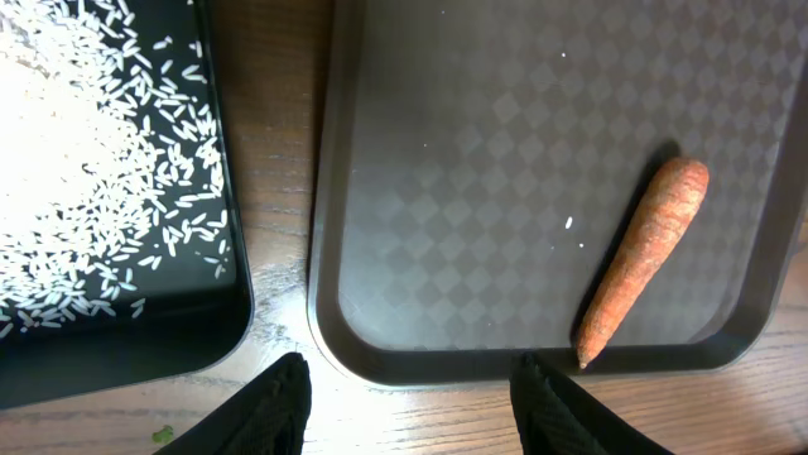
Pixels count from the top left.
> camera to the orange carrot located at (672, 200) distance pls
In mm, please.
Maybe 212 millimeters.
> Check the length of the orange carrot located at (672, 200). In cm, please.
around 12.9 centimeters
